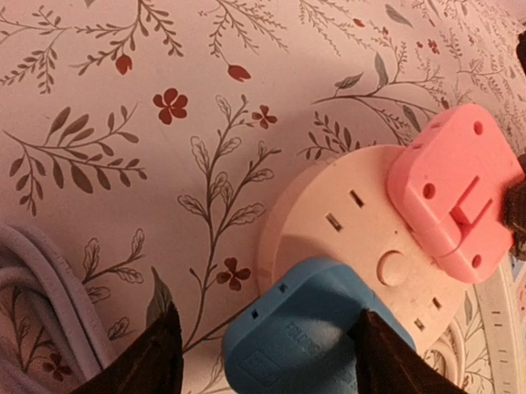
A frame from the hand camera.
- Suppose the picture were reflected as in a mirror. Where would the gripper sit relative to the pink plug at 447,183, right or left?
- Right
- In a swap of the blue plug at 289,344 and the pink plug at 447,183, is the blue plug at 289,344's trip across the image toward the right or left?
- Right
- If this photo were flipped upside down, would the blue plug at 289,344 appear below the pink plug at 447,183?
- No
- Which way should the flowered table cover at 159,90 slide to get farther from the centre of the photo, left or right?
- Left
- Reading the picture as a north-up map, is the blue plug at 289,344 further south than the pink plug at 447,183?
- Yes
